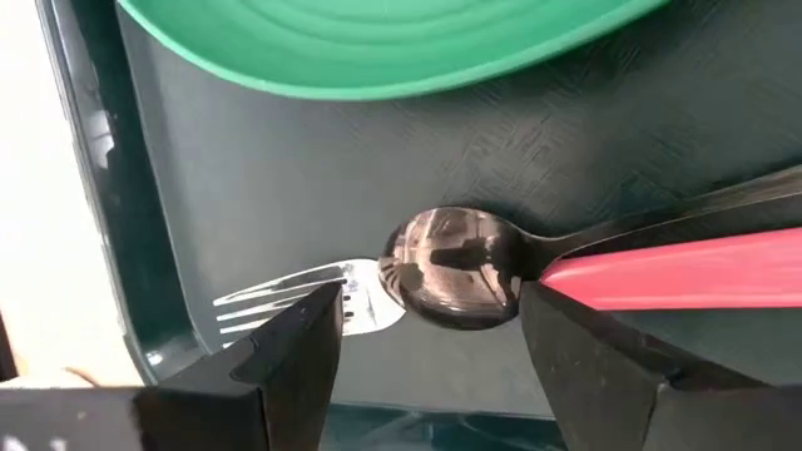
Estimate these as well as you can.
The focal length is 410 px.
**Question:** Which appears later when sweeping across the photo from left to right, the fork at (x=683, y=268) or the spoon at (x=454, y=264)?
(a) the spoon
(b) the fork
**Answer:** (b) the fork

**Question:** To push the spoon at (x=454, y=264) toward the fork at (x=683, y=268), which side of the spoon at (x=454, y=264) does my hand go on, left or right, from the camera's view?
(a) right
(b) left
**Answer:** (b) left

